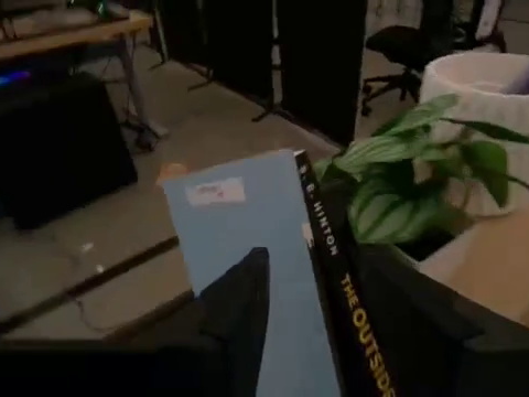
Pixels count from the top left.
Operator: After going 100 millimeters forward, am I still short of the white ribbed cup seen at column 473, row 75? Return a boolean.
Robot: true
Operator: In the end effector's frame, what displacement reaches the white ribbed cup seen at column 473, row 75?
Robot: right: 179 millimeters, then up: 53 millimeters, then forward: 276 millimeters
